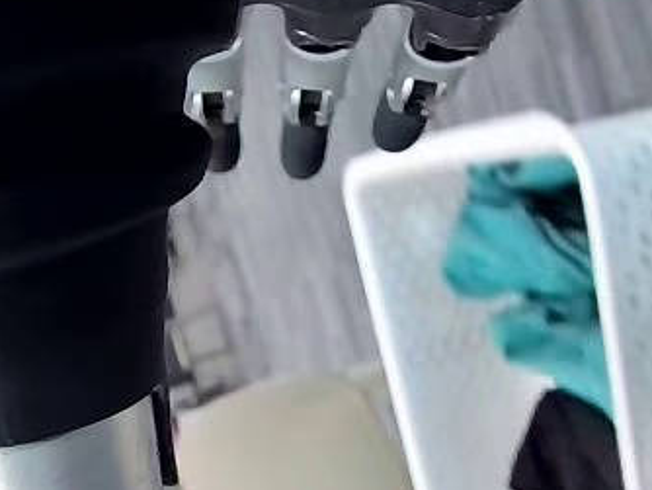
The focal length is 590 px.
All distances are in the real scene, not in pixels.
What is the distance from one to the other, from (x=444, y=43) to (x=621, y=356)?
0.19 metres

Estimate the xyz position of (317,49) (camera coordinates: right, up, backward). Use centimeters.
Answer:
(-0.3, 4.5, -14.6)

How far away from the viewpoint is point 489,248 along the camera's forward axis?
40.7cm

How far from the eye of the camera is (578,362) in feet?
1.23

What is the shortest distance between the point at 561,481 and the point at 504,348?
9.7 centimetres

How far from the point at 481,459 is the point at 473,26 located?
43.4 centimetres

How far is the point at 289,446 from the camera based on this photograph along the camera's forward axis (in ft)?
1.56

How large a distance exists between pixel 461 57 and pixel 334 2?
0.06 m

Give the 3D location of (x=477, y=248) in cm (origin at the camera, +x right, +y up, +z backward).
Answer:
(9.9, -0.4, -41.5)

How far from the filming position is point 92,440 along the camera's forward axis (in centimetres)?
6.2

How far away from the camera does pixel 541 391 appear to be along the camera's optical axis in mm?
476

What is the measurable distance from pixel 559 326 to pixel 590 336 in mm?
22

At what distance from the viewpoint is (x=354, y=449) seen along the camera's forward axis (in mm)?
483

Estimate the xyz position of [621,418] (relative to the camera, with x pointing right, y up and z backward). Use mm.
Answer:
(127, -76, -268)

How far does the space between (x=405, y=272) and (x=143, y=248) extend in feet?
1.36

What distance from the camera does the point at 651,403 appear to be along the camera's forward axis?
269 millimetres

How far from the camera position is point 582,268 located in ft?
1.18

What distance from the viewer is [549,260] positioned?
374mm
